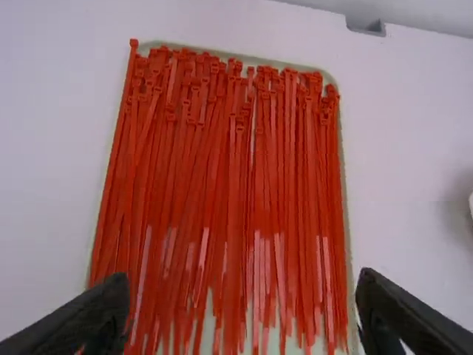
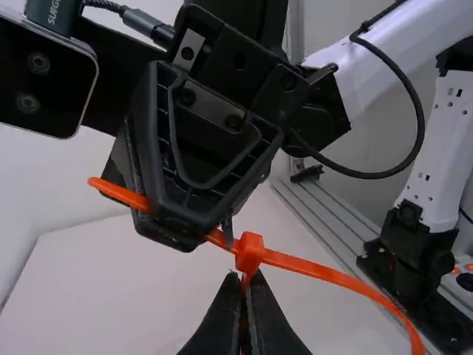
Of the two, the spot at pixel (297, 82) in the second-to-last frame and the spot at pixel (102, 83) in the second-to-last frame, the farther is the spot at pixel (297, 82) in the second-to-last frame.
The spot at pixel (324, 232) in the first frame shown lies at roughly 31.6 cm from the camera.
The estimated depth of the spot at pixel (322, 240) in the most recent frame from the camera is 64.5 cm.
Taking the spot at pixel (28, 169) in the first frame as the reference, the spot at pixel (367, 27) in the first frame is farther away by 17.2 cm.
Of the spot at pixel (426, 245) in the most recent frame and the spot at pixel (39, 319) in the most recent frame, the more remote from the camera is the spot at pixel (39, 319) in the most recent frame.
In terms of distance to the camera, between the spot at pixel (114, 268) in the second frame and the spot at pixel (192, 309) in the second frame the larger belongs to the spot at pixel (114, 268) in the second frame.
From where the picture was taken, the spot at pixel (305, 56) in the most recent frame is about 79.2 cm away.
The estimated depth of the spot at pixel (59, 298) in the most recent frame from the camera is 58.5 cm.
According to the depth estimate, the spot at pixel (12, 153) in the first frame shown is 28.4 cm from the camera.
